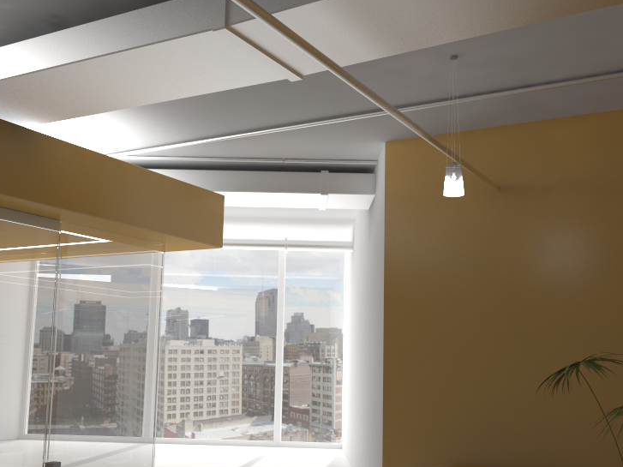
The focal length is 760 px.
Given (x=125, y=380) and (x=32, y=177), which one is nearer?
(x=32, y=177)

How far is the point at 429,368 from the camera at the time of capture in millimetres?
8532

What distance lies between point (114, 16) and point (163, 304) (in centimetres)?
1193

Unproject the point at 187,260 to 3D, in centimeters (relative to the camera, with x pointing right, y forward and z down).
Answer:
(-282, 1710, 62)

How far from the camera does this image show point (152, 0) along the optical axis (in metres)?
5.73

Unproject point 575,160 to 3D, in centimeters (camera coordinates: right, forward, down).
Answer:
(277, 813, -76)

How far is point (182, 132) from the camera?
354 inches

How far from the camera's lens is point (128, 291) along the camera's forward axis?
8.97 meters

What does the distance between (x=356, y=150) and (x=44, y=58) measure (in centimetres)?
460

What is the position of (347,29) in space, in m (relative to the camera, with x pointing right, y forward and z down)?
(0.24, 5.10, -1.35)

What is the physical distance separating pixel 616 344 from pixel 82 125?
6.27 meters

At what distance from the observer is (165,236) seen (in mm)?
9006

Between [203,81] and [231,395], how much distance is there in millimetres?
11624

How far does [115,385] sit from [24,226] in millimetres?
2173

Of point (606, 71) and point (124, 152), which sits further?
point (124, 152)

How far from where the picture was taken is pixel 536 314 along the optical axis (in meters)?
8.06

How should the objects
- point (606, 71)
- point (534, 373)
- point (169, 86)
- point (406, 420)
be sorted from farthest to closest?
point (406, 420)
point (534, 373)
point (606, 71)
point (169, 86)

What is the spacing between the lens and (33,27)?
6225 mm

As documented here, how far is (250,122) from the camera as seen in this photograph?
28.3 ft

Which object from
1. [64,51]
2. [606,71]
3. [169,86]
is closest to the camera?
[64,51]

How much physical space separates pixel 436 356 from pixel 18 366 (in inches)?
176

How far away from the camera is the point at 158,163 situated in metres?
10.4
